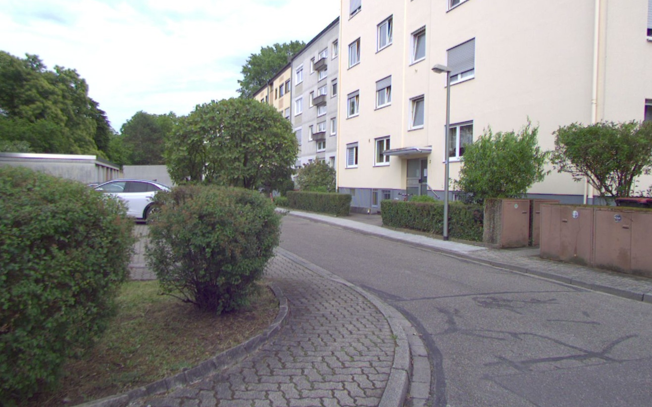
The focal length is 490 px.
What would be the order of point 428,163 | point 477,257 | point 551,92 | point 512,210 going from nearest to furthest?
1. point 477,257
2. point 512,210
3. point 551,92
4. point 428,163

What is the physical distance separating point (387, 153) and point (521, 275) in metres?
13.6

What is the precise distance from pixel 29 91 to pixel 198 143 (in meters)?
46.3

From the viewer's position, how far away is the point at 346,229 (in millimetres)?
17114

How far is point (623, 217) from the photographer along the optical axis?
8.83 m

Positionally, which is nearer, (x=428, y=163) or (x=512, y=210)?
(x=512, y=210)

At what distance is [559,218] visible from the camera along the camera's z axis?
10106 mm

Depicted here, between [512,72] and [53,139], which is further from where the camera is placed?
[53,139]

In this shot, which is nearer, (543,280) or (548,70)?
(543,280)

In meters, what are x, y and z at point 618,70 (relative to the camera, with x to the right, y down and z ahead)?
(7.11, -3.15, 12.58)

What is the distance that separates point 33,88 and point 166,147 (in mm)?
46989

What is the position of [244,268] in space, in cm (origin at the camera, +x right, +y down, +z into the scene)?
(-143, 110, 855)

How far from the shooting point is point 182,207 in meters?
4.67

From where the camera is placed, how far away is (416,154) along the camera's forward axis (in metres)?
21.1

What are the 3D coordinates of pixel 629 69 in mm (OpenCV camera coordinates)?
(7451, -3196, 12694)

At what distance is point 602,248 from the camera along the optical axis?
9258mm

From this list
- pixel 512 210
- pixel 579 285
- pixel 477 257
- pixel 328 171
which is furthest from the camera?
pixel 328 171

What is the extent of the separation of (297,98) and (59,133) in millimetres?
22859

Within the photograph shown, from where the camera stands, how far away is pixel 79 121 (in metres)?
51.2

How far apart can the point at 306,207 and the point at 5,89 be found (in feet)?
121

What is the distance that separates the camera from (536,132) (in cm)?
1466

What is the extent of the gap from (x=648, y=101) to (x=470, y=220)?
17.8ft

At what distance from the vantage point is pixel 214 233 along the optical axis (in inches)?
173
